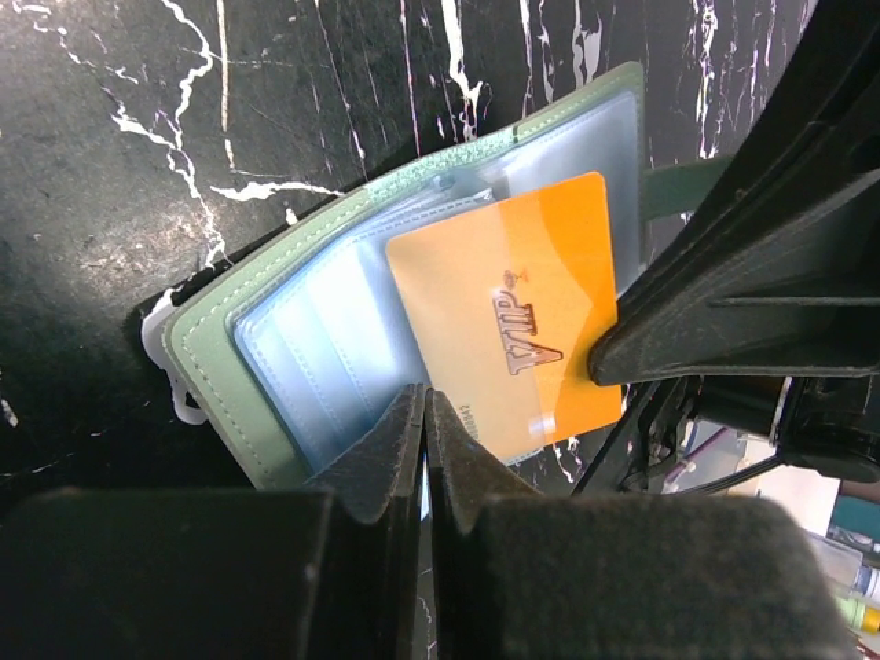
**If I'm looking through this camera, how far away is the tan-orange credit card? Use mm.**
about 138 millimeters

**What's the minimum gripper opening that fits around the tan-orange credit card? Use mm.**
about 54 millimeters

